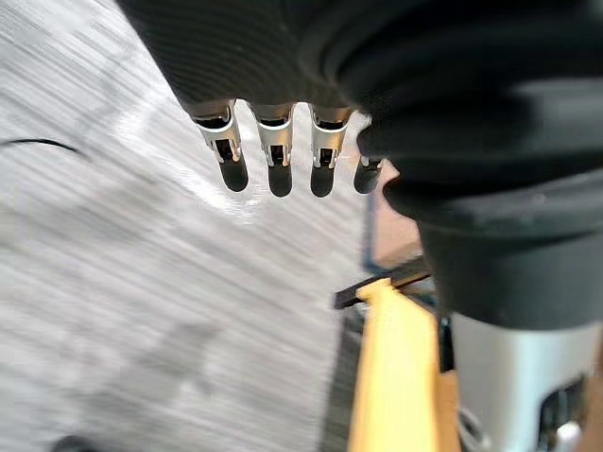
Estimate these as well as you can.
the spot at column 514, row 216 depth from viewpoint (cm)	5
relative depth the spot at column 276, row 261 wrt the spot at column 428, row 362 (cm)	16
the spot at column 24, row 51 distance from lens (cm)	61
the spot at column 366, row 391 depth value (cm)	51
